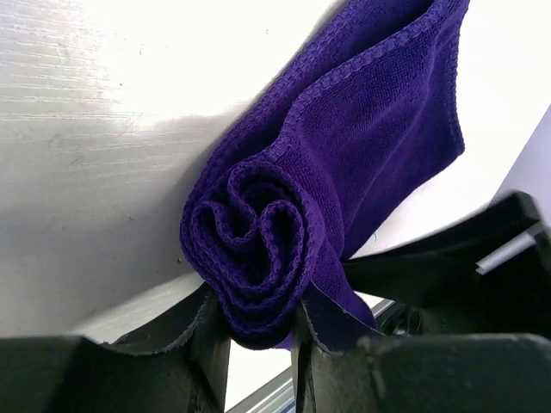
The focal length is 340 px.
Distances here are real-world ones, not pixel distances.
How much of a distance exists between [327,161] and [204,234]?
2.45 inches

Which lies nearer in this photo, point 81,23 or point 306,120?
point 81,23

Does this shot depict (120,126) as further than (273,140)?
No

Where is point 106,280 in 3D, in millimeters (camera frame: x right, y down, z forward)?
(-63, 26, 120)

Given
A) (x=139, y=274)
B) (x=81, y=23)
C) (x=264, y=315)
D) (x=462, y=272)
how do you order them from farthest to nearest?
(x=462, y=272)
(x=139, y=274)
(x=264, y=315)
(x=81, y=23)

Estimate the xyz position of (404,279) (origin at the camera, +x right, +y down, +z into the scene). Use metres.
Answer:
(0.075, 0.043, 0.203)

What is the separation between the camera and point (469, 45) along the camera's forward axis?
221mm

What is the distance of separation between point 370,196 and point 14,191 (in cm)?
15.4

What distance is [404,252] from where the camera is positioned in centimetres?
19.2

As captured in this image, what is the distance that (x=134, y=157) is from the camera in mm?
103

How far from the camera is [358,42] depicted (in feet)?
0.434

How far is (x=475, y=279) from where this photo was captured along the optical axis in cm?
18.7

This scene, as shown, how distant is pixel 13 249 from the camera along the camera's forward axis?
0.093 metres

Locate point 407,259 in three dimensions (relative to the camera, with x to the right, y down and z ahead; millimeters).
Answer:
(72, 28, 190)

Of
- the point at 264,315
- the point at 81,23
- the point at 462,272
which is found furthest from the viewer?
the point at 462,272

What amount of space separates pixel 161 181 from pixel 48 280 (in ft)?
0.152

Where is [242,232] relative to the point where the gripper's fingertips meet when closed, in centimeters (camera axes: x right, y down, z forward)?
(-0.5, -1.6, -3.3)

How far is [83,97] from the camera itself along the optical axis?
0.086 meters

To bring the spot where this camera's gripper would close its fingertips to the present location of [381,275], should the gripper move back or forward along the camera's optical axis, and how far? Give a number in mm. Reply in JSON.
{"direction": "forward", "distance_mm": 56}

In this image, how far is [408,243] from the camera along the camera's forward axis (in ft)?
0.644

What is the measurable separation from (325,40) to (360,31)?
1.7cm

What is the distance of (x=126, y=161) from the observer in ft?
0.336

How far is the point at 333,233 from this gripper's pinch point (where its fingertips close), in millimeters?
36

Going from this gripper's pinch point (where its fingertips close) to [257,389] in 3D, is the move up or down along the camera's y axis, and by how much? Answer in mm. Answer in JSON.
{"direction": "down", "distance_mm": 128}

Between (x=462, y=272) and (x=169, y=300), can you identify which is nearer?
(x=169, y=300)

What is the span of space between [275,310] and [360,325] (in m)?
0.036
